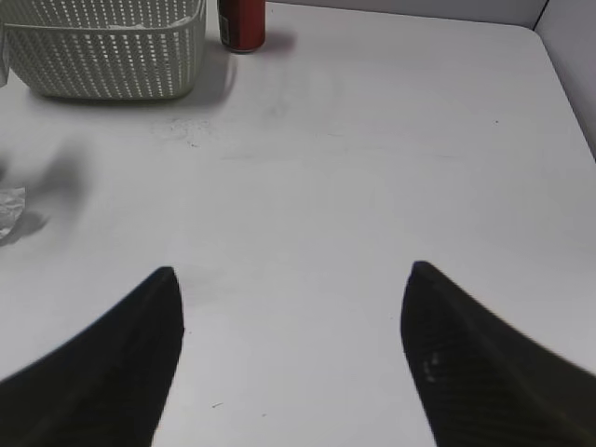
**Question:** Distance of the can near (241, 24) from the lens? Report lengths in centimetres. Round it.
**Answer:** 52 cm.

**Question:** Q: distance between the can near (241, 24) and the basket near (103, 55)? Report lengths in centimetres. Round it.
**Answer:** 17 cm.

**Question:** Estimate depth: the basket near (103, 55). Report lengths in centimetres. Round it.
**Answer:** 42 cm.

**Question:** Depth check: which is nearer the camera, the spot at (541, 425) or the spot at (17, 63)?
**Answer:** The spot at (541, 425).

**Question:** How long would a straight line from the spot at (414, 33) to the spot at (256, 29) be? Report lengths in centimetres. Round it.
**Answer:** 21 cm.

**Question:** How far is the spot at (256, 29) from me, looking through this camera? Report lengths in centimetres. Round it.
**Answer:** 54 cm.

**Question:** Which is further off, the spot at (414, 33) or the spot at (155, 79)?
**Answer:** The spot at (414, 33).

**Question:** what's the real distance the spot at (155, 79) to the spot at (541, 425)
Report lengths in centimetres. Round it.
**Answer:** 46 cm.

